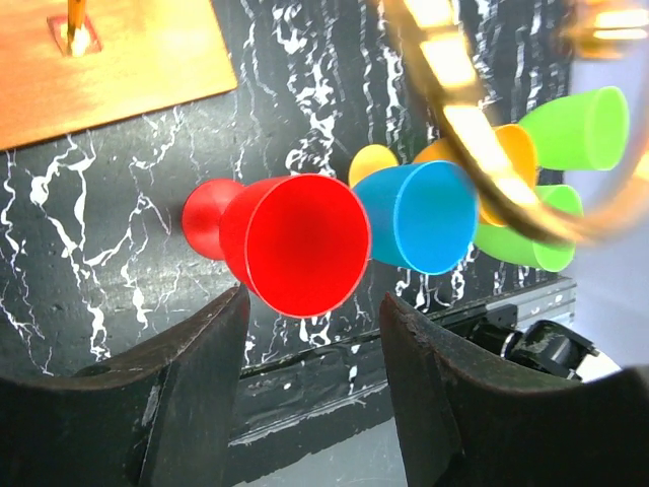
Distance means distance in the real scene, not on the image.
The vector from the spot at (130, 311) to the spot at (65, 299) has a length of 4.9 cm.
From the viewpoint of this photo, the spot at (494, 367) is 7.5 cm away.
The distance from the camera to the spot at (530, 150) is 33.3 cm.
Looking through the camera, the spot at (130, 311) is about 33.4 cm away.
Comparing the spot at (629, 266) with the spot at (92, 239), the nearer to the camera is the spot at (92, 239).
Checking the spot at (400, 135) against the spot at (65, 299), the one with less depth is the spot at (65, 299).
